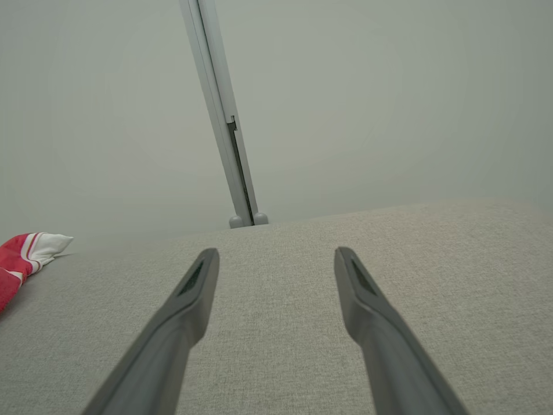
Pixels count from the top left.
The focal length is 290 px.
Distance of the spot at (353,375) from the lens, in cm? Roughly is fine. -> The spot at (353,375) sits about 20 cm away.
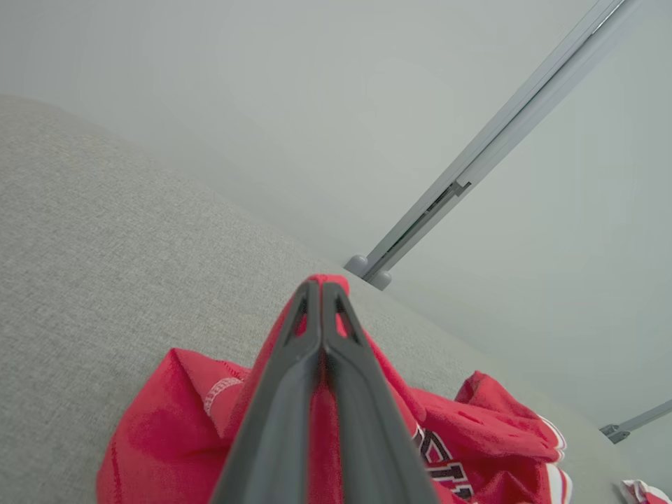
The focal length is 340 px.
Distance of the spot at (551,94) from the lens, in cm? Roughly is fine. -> The spot at (551,94) sits about 61 cm away.
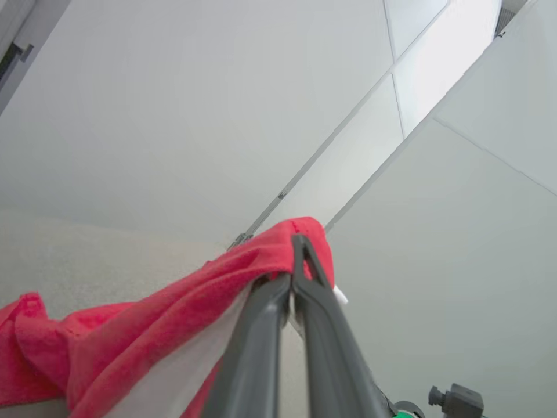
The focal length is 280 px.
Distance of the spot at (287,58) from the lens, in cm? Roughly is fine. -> The spot at (287,58) sits about 87 cm away.
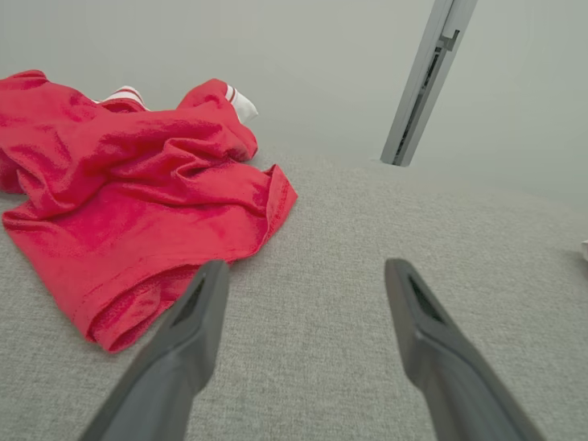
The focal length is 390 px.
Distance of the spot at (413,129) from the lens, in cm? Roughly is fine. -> The spot at (413,129) sits about 81 cm away.
